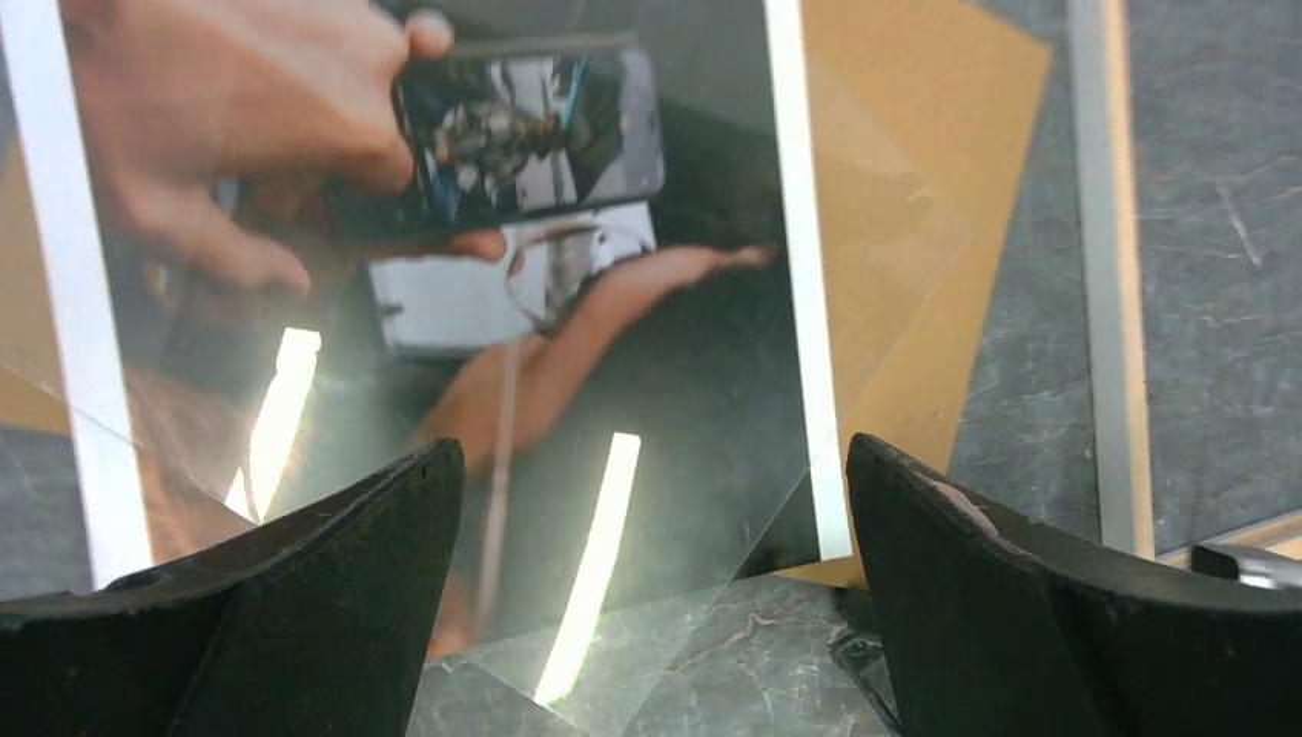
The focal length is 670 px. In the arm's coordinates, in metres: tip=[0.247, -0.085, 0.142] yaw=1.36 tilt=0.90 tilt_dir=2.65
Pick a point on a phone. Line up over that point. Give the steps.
Phone: pixel (527, 114)
Where the gripper would land: (548, 407)
Gap right in the image ≈ -0.008 m
Gap up in the image ≈ 0.120 m
Image right, in the arm's axes = (cos(yaw), sin(yaw)) = (cos(1.36), sin(1.36)) = (0.209, 0.978)
Image up, in the arm's axes = (-sin(yaw), cos(yaw)) = (-0.978, 0.209)
Move = gap right * image right + gap up * image up = -0.008 * (0.209, 0.978) + 0.120 * (-0.978, 0.209) = (-0.119, 0.017) m
Goal = tip + move = (0.247, -0.085) + (-0.119, 0.017) = (0.128, -0.068) m
Distance to move = sqrt((-0.119)^2 + 0.017^2) = 0.120 m
Lined up before the move (within 0.02 m)? 0.120 >= 0.02, so no
